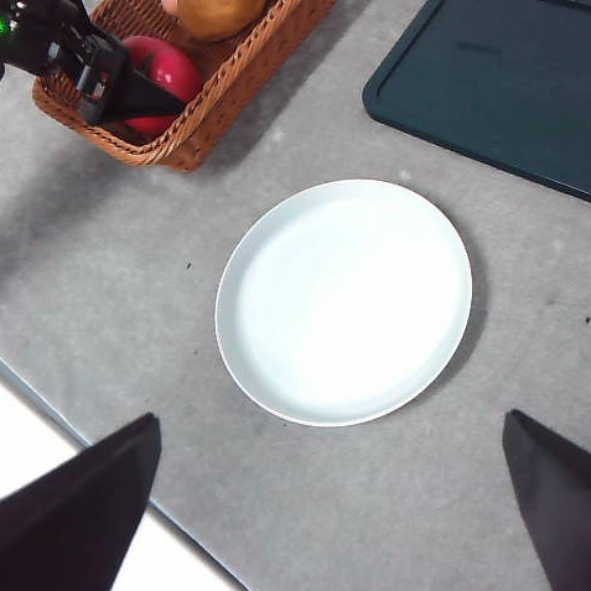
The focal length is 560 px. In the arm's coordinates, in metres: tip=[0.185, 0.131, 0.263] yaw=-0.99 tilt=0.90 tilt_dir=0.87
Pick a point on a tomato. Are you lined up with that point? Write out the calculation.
Tomato: at (169, 68)
Going straight down, the gripper lands at: (465, 530)
Error right in the picture ≈ -0.193 m
Error up in the picture ≈ 0.343 m
Picture right, in the arm's axes = (cos(yaw), sin(yaw)) = (cos(-0.99), sin(-0.99)) = (0.549, -0.836)
Picture up, in the arm's axes = (-sin(yaw), cos(yaw)) = (0.836, 0.549)
Move = error right · picture right + error up · picture up = -0.193 · (0.549, -0.836) + 0.343 · (0.836, 0.549) = (0.181, 0.350) m
Target = tip + move = (0.185, 0.131) + (0.181, 0.350) = (0.366, 0.481) m
Length of the move = √(0.181² + 0.350²) = 0.394 m
Lined up (within 0.02 m)? 0.394 ≥ 0.02, so no
